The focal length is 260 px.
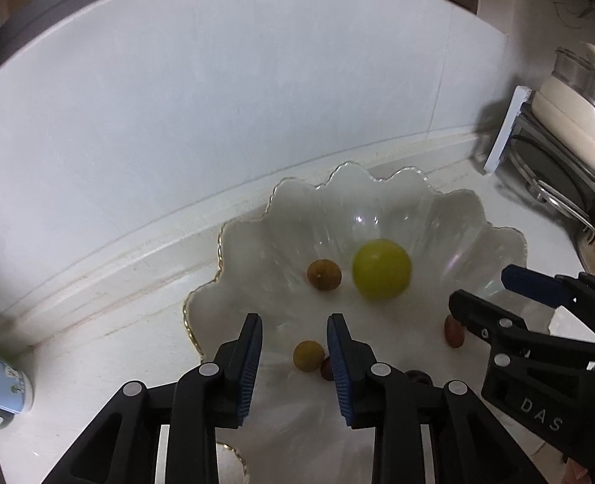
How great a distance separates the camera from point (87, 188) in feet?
0.474

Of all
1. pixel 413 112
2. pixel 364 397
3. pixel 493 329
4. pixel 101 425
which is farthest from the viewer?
pixel 413 112

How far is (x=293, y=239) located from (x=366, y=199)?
77 millimetres

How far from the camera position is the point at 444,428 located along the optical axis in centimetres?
5.1

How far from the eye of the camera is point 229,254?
175 mm

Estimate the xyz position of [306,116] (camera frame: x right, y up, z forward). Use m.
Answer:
(0.008, 0.107, 0.204)

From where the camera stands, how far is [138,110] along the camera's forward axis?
132mm

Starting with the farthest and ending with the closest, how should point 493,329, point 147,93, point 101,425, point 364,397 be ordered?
point 147,93, point 493,329, point 364,397, point 101,425

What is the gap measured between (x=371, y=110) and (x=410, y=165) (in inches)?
4.18

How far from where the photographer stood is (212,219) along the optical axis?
0.223 meters

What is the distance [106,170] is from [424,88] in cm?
32.0

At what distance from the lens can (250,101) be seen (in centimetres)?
17.1

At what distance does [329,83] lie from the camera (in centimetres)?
18.8

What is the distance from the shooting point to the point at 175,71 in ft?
0.417

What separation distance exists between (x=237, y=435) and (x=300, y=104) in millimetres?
234

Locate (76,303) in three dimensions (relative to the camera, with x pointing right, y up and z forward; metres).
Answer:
(-0.222, -0.058, 0.186)

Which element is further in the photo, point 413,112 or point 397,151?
point 397,151

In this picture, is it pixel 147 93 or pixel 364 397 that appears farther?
pixel 147 93

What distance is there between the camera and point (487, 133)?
35.3cm

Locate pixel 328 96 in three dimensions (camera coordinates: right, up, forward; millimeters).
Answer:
(27, 125, 198)

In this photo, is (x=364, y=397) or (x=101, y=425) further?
(x=364, y=397)

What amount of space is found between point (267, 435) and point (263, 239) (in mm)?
138

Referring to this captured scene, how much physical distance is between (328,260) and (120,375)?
0.706 ft
